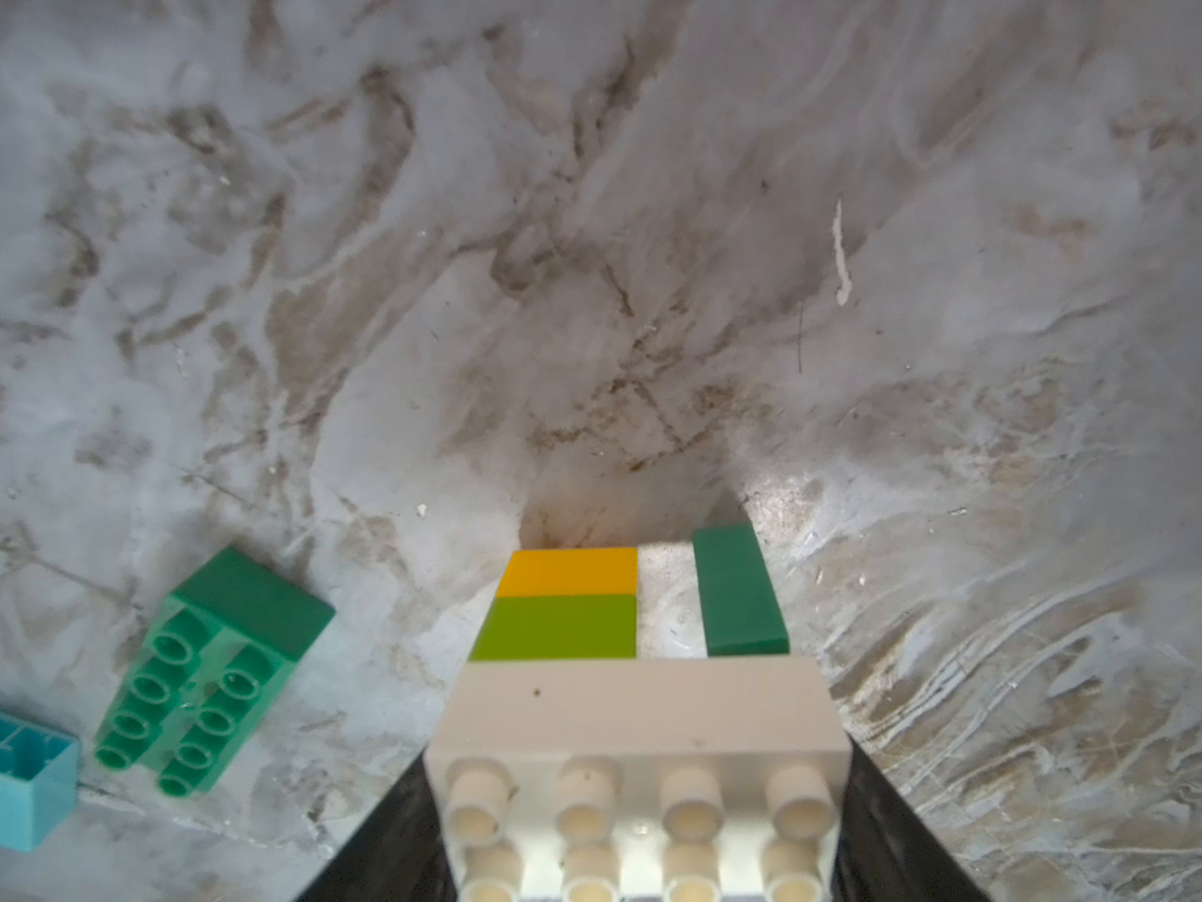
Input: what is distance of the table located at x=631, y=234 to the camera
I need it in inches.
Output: Around 4.0 in
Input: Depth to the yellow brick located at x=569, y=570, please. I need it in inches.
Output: Around 4.6 in
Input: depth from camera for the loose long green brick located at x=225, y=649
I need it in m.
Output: Around 0.122 m
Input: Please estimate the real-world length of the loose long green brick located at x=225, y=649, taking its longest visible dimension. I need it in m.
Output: Around 0.062 m
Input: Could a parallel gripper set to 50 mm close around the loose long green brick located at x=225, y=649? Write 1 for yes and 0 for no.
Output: 1
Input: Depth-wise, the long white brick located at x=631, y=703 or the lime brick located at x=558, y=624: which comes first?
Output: The long white brick
